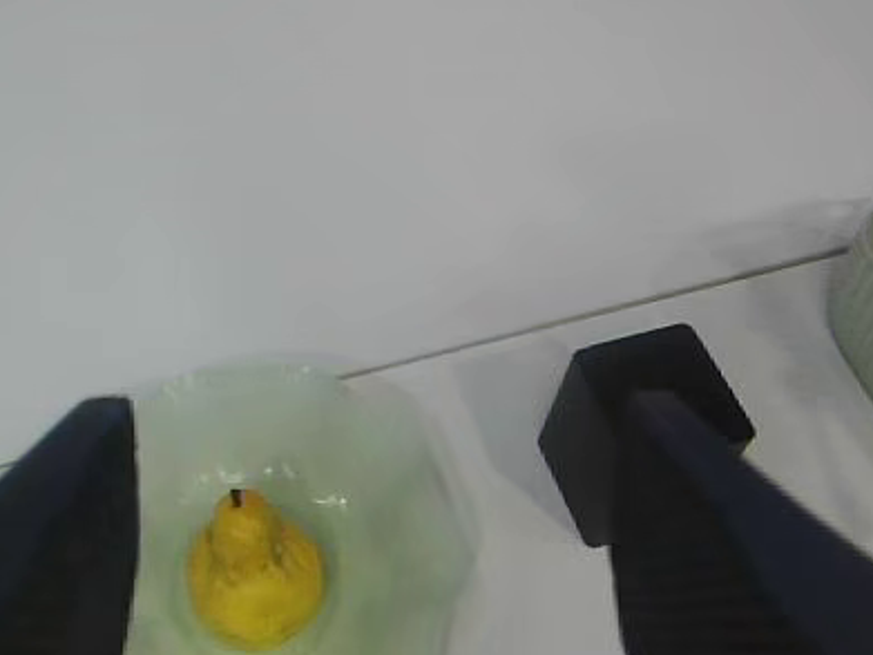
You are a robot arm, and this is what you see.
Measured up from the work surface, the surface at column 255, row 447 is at 2 cm.
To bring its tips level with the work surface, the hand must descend 51 cm.
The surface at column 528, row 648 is 0 cm above the work surface.
